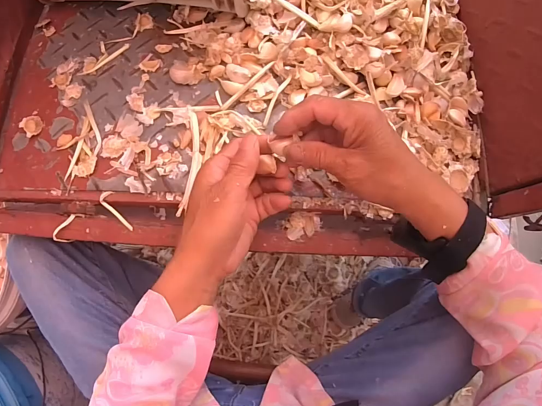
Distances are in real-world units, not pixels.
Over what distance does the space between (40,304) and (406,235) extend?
40.7 centimetres

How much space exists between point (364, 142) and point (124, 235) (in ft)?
0.799

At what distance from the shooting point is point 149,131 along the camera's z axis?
33.6 centimetres

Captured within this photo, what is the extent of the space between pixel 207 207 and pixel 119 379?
15.9 centimetres

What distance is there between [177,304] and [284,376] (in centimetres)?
23.0

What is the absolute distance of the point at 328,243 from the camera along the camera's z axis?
1.149 feet

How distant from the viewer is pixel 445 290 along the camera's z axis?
25.9 centimetres

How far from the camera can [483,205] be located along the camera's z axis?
0.358 meters

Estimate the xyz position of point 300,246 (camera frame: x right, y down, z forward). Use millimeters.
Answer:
(31, 45, 344)

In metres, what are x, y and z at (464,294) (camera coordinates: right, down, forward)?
(0.166, 0.072, 0.239)

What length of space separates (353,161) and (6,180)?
1.228 ft

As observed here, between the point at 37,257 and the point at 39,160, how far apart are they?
119 millimetres

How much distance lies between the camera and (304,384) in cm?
36.1

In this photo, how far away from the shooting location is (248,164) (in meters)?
0.255

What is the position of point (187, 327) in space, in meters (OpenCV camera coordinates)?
(-0.061, 0.095, 0.237)

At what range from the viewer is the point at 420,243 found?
0.871ft

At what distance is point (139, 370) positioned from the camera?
0.227 m

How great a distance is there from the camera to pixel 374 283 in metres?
0.567
